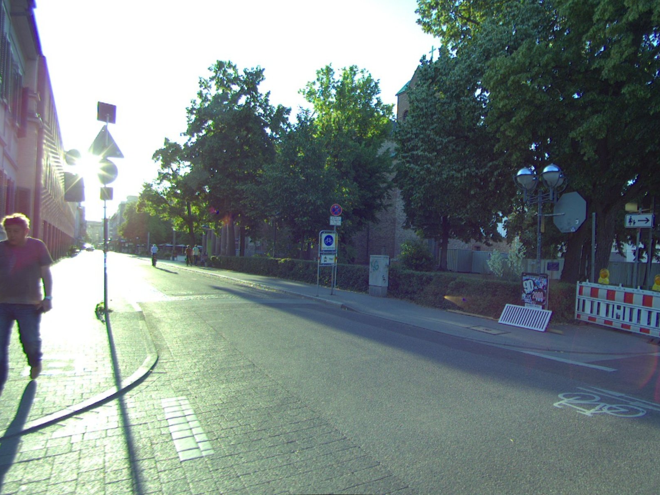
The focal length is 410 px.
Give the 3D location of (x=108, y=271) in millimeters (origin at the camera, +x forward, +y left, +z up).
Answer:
(20615, 11153, -1161)

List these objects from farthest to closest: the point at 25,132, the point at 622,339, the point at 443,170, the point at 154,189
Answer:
1. the point at 154,189
2. the point at 25,132
3. the point at 443,170
4. the point at 622,339

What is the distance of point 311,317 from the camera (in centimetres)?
920

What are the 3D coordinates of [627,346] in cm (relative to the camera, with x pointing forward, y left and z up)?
(803, -594, -191)

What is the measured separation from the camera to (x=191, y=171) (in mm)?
30405

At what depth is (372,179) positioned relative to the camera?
145 ft

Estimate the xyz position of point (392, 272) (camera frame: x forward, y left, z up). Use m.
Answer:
(14.42, -2.21, -0.87)

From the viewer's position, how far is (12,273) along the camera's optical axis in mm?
4225

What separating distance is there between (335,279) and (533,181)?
9154mm

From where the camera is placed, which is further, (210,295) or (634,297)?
(210,295)

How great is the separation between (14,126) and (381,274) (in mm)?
14350

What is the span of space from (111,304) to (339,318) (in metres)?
5.27

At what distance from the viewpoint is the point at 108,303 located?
9.57 m

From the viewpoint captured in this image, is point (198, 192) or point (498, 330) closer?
point (498, 330)

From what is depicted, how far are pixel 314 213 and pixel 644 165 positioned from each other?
1447 centimetres

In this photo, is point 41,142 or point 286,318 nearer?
point 286,318

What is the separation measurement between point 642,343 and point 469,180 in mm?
8969

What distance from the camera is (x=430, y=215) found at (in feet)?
119

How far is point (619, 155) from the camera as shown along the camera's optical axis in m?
11.6

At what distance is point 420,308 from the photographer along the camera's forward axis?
1168 centimetres

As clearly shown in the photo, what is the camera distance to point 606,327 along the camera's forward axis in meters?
9.93

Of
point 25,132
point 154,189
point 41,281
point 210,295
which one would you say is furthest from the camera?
point 154,189

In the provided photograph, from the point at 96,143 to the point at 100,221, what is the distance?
170 centimetres
